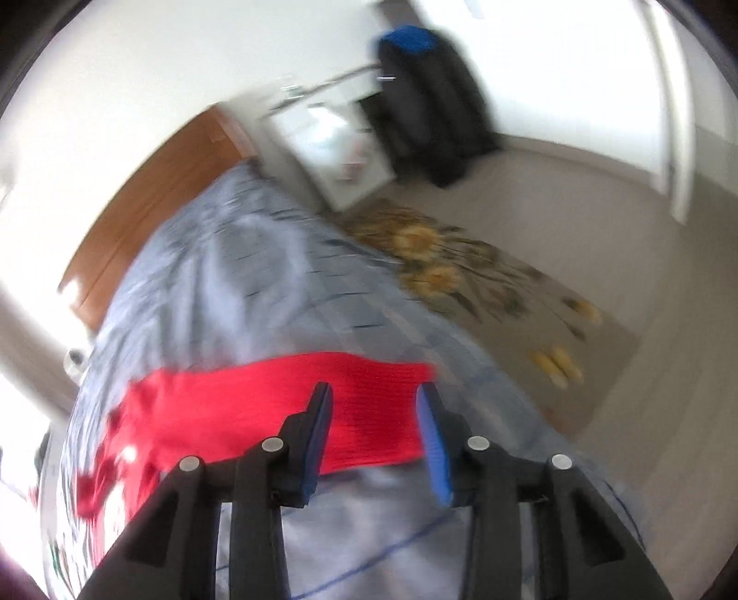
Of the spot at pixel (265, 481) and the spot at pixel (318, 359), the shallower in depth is the spot at pixel (265, 481).
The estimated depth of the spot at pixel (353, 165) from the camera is 140.6 centimetres.
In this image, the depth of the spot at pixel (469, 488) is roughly 6.4 centimetres.
